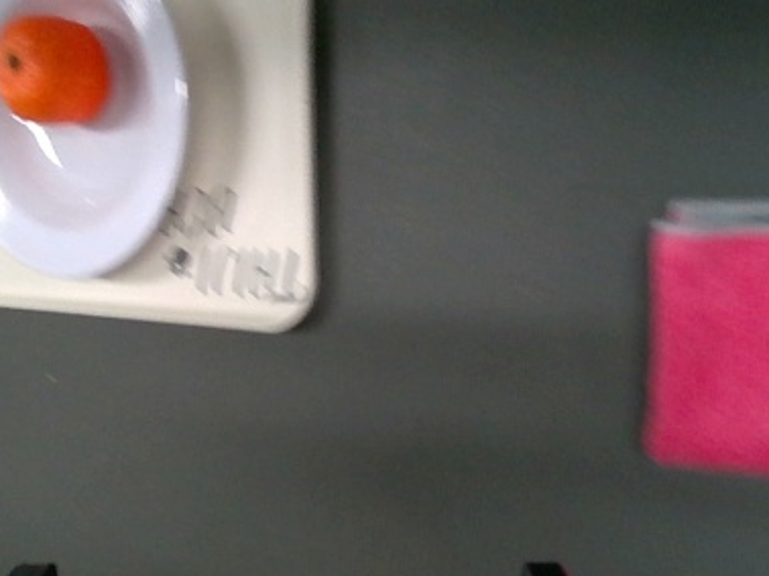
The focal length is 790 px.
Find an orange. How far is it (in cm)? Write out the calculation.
Position in the image: (47, 64)
Edges: (49, 17), (49, 121)
Apparent size = 121 - 17 = 104 px
Real size: about 6.2 cm
Depth = focal length * real size / apparent size = 790 * 6.2 / 104 = 47.1 cm
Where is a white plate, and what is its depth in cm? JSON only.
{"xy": [70, 196], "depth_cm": 55.5}
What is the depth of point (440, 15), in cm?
40.7
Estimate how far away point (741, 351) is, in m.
0.343
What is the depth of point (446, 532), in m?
0.446
